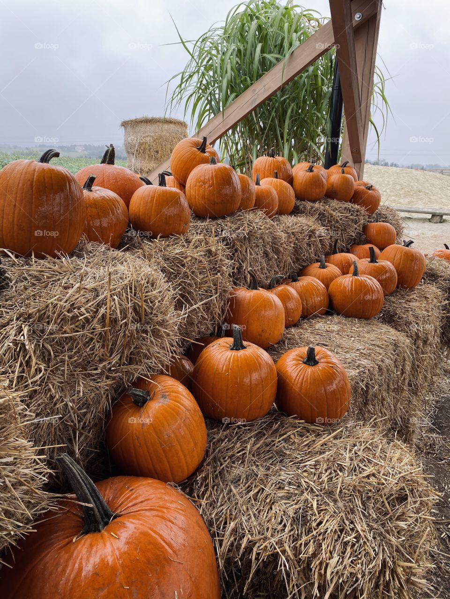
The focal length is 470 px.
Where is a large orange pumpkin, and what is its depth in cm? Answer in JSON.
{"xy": [156, 430], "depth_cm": 105.9}
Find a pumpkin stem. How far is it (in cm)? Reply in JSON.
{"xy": [86, 496], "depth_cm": 84.1}
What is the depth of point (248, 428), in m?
1.259
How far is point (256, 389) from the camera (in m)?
1.277
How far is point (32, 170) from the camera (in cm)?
109.6
